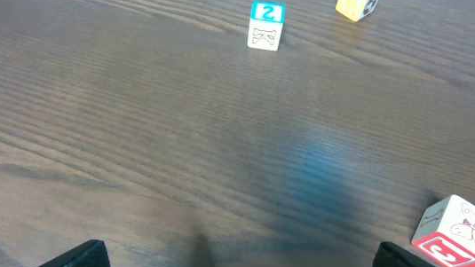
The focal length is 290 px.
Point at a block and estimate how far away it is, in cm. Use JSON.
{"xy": [454, 238], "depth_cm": 16.2}
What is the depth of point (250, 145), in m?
0.22
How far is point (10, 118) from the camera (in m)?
0.22
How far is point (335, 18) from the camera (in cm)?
31.0
